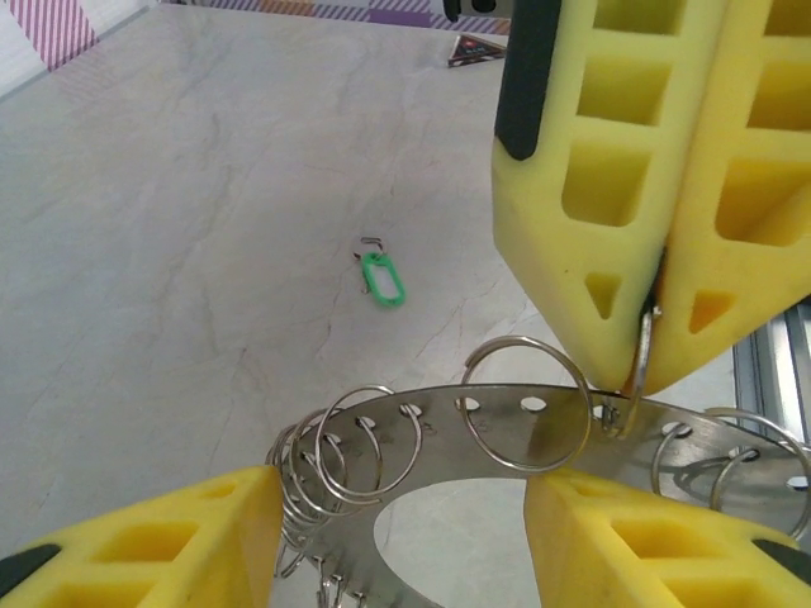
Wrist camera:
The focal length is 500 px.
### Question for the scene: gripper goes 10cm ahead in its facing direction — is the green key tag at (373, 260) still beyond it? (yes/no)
yes

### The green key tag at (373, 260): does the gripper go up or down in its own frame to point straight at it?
It's down.

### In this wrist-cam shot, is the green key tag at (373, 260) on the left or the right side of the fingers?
Easy: left.

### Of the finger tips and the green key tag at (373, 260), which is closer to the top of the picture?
The green key tag at (373, 260) is closer to the top edge than the finger tips.

